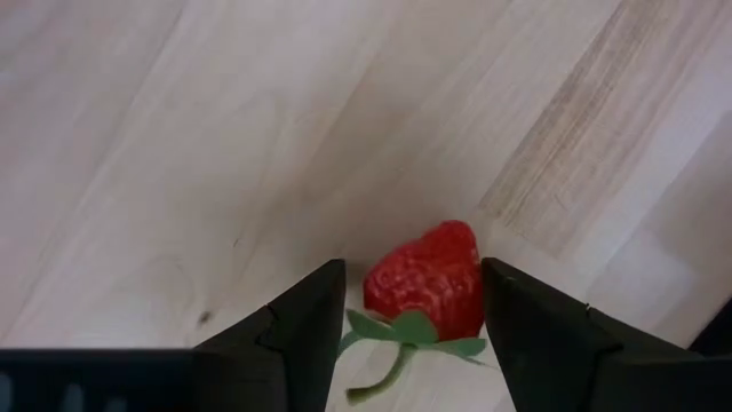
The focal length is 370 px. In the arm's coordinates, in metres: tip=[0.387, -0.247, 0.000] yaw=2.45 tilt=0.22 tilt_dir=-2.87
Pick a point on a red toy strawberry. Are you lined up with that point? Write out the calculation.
Red toy strawberry: at (427, 290)
Spot straight below the gripper: (403, 274)
Error right in the image: about 0.001 m
Error up in the image: about 0.003 m
Image right, in the arm's axes = (cos(yaw), sin(yaw)) = (cos(2.45), sin(2.45)) = (-0.770, 0.638)
Image up, in the arm's axes = (-sin(yaw), cos(yaw)) = (-0.638, -0.770)
Move = error right * image right + error up * image up = 0.001 * (-0.770, 0.638) + 0.003 * (-0.638, -0.770) = (-0.003, -0.002) m
New position = tip + move = (0.387, -0.247) + (-0.003, -0.002) = (0.384, -0.249) m
Length of the move = sqrt((-0.003)^2 + (-0.002)^2) = 0.004 m
Lined up (within 0.02 m)? 0.004 < 0.02, so yes
